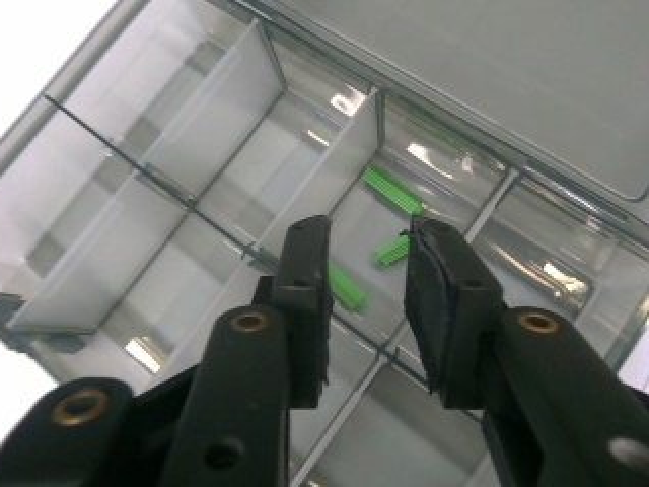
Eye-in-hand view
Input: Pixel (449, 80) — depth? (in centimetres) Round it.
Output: It's about 18 cm away.
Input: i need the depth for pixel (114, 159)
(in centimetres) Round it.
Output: 19 cm, roughly.
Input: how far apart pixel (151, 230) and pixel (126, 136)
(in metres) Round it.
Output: It comes to 0.05 m.
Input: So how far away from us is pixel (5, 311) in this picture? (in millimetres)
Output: It's 144 mm away.
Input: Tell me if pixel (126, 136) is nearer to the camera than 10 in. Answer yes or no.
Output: Yes
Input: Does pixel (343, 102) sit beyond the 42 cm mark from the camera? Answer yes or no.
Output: No
